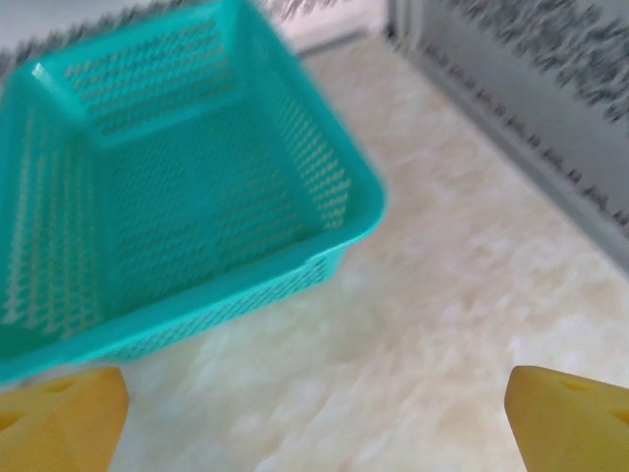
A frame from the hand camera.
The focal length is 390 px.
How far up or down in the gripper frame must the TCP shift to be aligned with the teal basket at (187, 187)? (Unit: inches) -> down by 2.0 inches
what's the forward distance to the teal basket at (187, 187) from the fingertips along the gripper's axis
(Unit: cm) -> 30.9 centimeters
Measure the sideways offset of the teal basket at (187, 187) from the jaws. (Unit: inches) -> left by 5.1 inches
